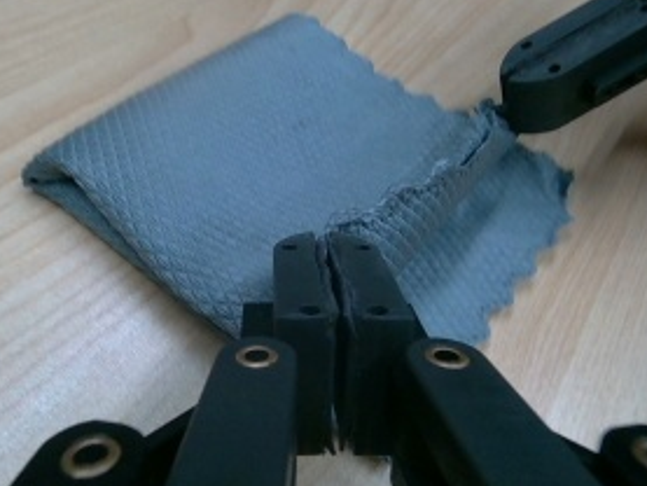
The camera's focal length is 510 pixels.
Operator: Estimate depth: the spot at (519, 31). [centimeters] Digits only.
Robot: 25.0
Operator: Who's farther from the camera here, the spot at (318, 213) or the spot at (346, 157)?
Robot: spot at (346, 157)
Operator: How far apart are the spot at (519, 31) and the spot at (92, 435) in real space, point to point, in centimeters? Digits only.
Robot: 25.7
